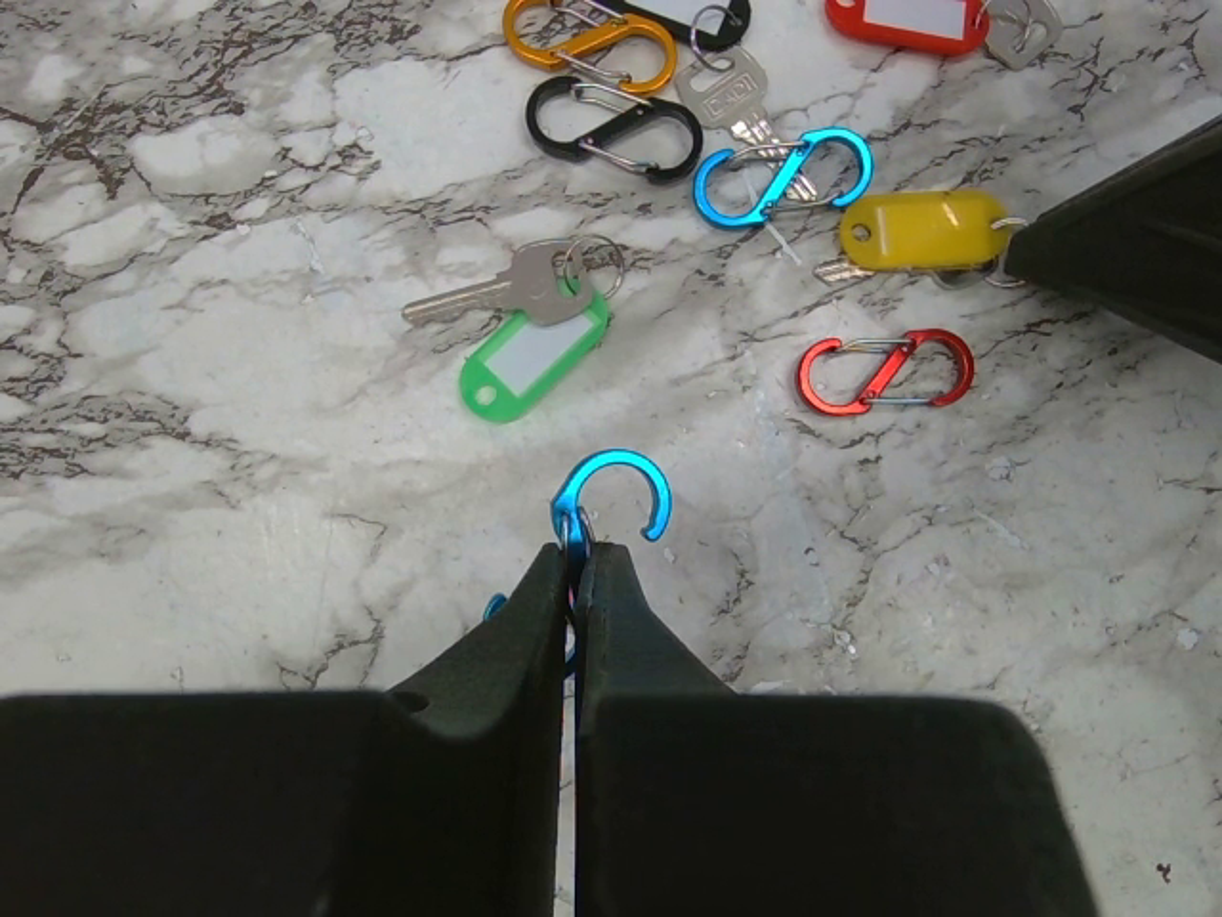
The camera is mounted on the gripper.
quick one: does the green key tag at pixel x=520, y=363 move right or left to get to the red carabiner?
right
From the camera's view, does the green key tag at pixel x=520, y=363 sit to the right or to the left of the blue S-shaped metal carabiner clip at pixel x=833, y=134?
left
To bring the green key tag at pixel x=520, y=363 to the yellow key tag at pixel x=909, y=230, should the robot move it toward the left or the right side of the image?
right
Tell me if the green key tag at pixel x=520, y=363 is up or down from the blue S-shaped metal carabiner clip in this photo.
down
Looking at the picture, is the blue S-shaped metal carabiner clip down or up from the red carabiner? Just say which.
up
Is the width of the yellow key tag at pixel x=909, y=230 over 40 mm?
no
